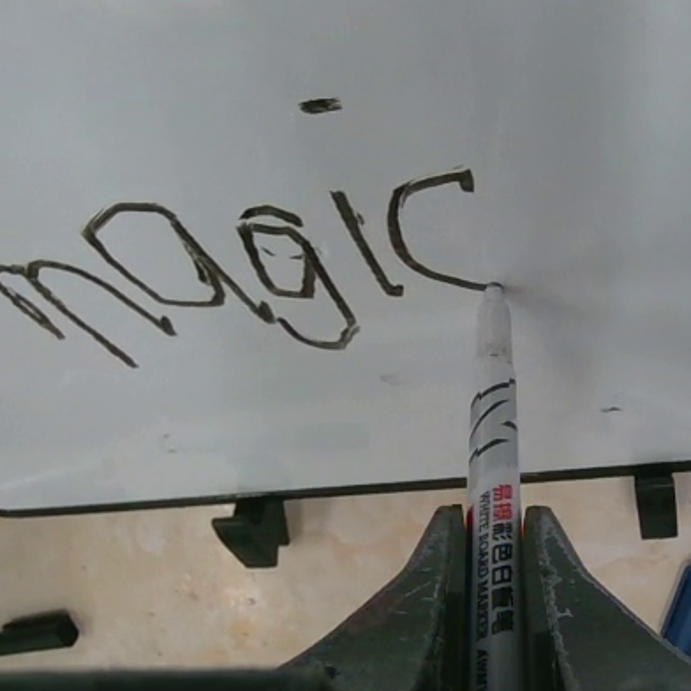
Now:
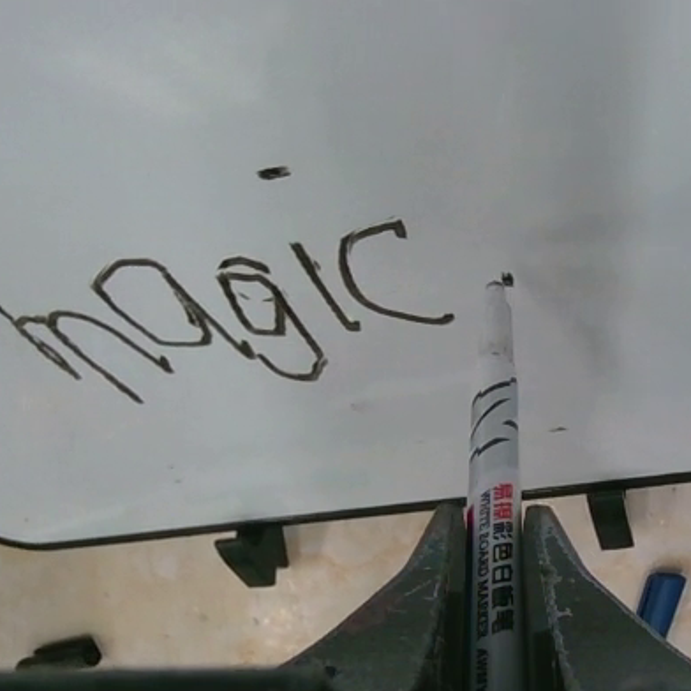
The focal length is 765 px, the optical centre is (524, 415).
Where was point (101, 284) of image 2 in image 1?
[94, 231]
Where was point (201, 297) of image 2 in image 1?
[216, 250]
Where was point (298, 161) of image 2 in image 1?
[349, 93]
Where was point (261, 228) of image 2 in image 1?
[296, 173]
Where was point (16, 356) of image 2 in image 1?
out of view
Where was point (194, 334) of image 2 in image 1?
[204, 292]
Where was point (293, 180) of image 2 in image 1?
[342, 116]
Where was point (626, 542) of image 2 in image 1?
[669, 530]
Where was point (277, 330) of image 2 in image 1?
[304, 292]
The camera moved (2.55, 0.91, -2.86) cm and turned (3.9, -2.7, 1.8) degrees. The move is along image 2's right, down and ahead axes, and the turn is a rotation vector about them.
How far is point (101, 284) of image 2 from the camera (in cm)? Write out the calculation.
Match in image 1: (94, 231)
Lens distortion: small
With the camera's turn undone = (94, 231) rotated by (-3.9, 2.7, -1.8) degrees = (141, 302)
Disparity in x = 141 - 101 = 40 px
Pixels from centre = 141 - 524 = -383 px
Depth = (focal length * move right - pixels from centre * move ahead) / disparity = (765 * 2.55 - (-383) * (-2.86)) / 40 = (1950.75 - 1095.38) / 40 = 855.37 / 40 = 21.4 cm
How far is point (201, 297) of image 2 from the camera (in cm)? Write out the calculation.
Match in image 1: (216, 250)
Lens distortion: small
With the camera's turn undone = (216, 250) rotated by (-3.9, 2.7, -1.8) degrees = (256, 315)
Disparity in x = 256 - 201 = 55 px
Pixels from centre = 256 - 524 = -268 px
Depth = (focal length * move right - pixels from centre * move ahead) / disparity = (765 * 2.55 - (-268) * (-2.86)) / 55 = (1950.75 - 766.48) / 55 = 1184.27 / 55 = 21.5 cm
